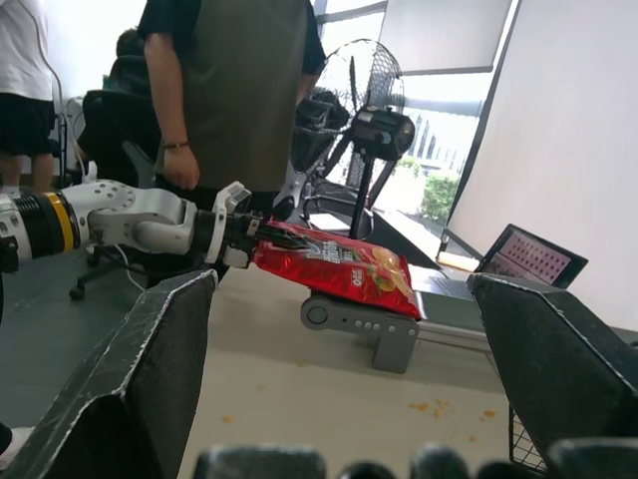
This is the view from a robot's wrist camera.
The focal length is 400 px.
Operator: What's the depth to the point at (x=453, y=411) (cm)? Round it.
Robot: 42 centimetres
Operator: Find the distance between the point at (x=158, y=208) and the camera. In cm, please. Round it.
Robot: 40 centimetres
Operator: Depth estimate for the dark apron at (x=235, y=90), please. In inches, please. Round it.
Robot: 37 inches
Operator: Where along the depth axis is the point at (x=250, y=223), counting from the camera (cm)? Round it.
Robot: 44 centimetres
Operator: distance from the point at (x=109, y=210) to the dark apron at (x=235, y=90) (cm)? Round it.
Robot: 65 centimetres
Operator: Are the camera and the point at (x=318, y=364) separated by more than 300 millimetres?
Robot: yes
